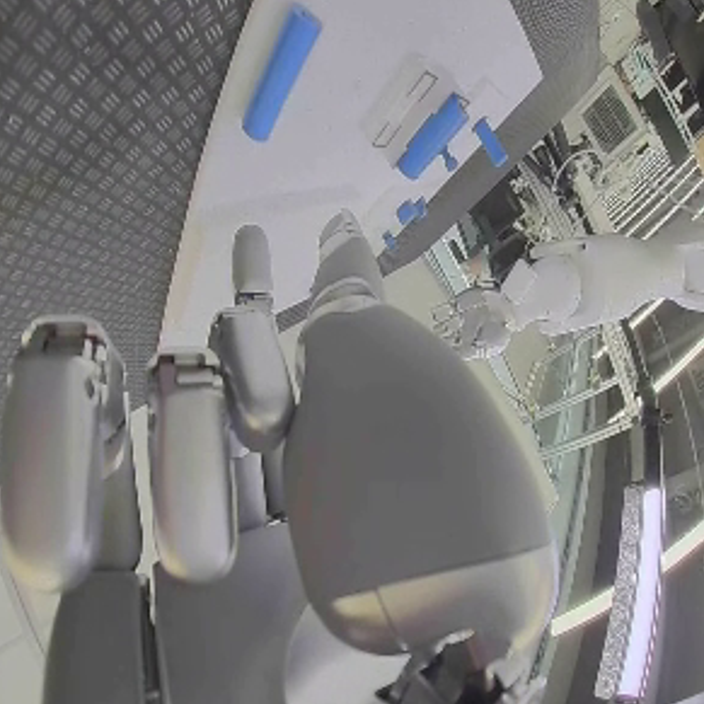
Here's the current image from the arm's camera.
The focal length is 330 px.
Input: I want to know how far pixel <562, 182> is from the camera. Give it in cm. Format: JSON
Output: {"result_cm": 70.3}
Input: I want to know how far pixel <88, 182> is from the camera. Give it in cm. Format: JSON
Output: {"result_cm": 10.3}
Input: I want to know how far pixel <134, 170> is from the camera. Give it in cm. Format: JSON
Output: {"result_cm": 11.7}
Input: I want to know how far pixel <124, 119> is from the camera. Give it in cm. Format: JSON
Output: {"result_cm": 9.4}
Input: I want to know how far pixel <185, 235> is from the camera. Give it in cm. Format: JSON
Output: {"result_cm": 17.8}
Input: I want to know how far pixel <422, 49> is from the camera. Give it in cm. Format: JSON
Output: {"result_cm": 16.0}
